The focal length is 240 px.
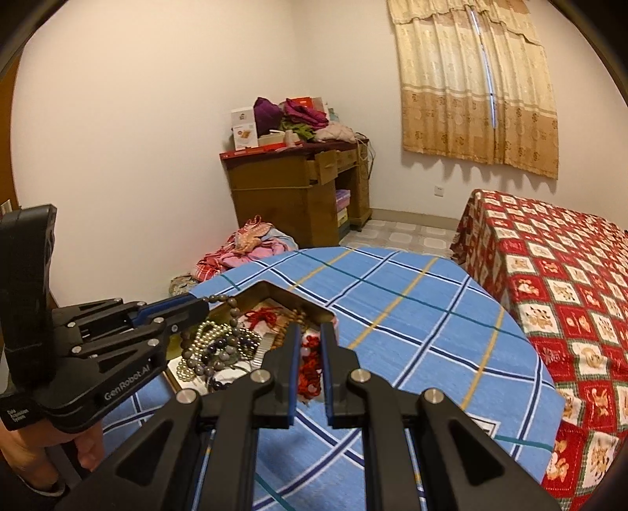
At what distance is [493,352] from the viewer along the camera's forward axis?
0.214 metres

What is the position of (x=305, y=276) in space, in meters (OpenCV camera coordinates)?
(-0.002, 0.014, 0.428)

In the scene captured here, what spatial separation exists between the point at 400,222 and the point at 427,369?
2138mm

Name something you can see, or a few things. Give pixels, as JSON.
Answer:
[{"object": "red bead bracelet", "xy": [308, 370]}]

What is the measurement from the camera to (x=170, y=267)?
1.154 metres

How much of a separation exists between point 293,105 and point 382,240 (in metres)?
1.243

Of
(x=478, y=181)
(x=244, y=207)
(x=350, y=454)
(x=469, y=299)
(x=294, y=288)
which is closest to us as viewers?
(x=350, y=454)

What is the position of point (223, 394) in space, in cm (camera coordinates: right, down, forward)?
(-2.9, 4.4, 7.2)

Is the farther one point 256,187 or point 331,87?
point 331,87

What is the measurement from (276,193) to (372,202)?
49.34 inches

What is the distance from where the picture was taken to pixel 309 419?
0.206 m

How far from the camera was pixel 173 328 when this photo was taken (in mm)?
144

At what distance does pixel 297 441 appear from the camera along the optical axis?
0.606 ft

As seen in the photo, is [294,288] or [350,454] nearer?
[350,454]

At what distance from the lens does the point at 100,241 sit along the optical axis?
775 millimetres

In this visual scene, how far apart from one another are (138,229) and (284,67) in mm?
1736

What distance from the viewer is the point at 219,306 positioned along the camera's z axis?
0.315 m

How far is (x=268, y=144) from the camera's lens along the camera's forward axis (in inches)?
50.18
